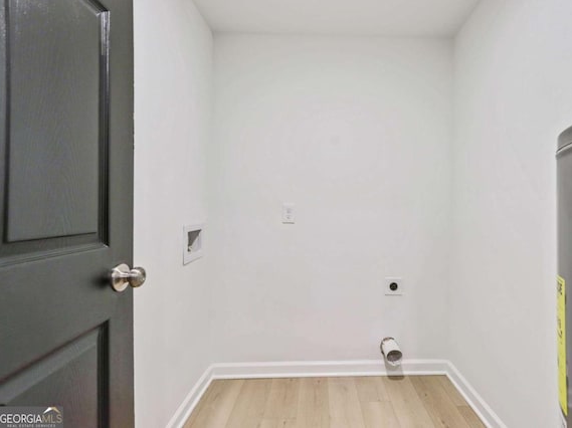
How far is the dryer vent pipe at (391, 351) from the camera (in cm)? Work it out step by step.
Opposite edges: (385, 337), (397, 365)
Physical size ≈ 19.8 cm
Size in pixels = √((397 − 385)² + (365 − 337)²) = 30 px
Focal length ≈ 330 px
Depth = focal length × physical size / size in pixels = 330 × 19.8 / 30 = 217.8 cm
